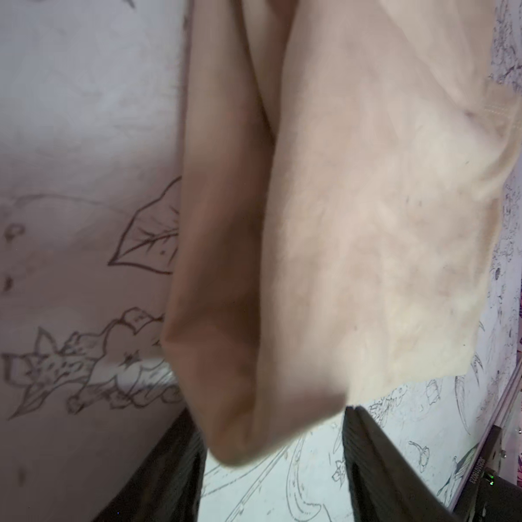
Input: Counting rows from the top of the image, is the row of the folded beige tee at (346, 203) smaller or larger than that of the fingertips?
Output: Smaller.
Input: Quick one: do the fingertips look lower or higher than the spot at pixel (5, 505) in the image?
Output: Higher.
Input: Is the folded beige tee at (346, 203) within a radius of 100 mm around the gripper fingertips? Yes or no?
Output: Yes.
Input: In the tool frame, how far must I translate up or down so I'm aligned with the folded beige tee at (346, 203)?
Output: 62 mm up.
